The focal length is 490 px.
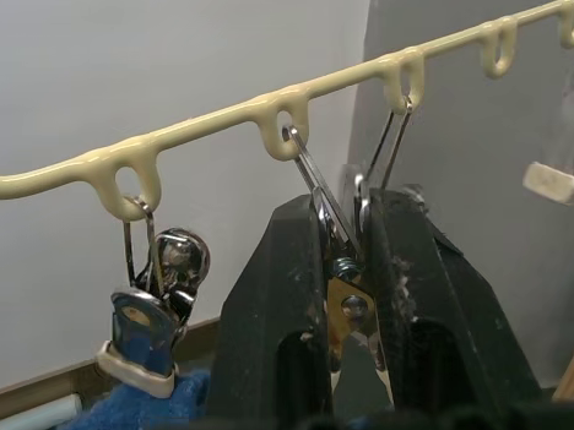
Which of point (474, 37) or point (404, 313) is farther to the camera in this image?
point (474, 37)

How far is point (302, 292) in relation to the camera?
71 millimetres

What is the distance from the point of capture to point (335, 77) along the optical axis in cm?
11.8

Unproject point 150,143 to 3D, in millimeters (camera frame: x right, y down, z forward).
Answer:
(-29, -15, 102)

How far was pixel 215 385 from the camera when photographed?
0.064 meters

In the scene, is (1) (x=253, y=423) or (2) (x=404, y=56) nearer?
(1) (x=253, y=423)

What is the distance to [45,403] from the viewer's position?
0.943 m

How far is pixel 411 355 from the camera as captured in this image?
0.219ft

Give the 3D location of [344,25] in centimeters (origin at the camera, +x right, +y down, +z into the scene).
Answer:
(9.5, -31.5, 77.7)

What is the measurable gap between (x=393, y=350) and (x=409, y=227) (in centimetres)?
2.1

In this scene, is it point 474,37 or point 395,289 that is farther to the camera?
point 474,37

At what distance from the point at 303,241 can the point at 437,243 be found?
2.2 centimetres

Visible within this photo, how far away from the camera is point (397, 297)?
0.068 meters

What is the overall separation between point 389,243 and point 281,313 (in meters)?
0.022

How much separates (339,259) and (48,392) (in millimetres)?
1004

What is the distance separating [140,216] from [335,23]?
2.431 feet

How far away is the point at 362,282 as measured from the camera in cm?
9.7

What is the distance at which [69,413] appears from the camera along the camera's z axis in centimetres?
92.0

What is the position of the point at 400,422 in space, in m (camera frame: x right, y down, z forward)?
(0.012, 0.022, 0.052)

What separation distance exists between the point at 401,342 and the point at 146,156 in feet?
0.213

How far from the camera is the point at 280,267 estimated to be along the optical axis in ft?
0.248
